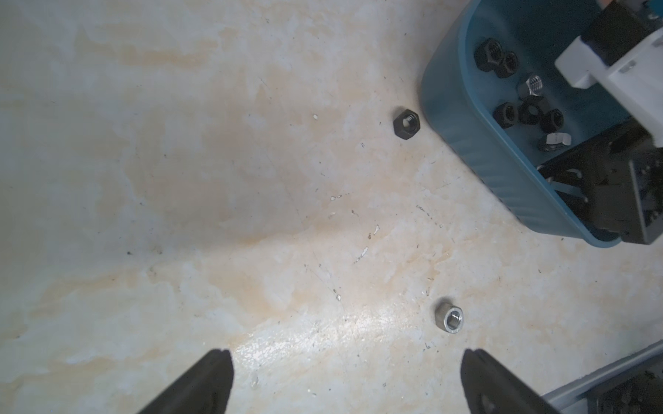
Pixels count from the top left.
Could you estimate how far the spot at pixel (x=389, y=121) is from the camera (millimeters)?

225 mm

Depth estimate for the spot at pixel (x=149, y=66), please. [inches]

6.8 in

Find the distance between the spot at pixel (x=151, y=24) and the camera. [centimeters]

17.5 cm

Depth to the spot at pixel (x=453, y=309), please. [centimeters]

22.6 cm

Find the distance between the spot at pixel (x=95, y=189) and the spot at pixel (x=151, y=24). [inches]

4.3 in

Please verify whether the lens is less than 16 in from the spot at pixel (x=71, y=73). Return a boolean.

true

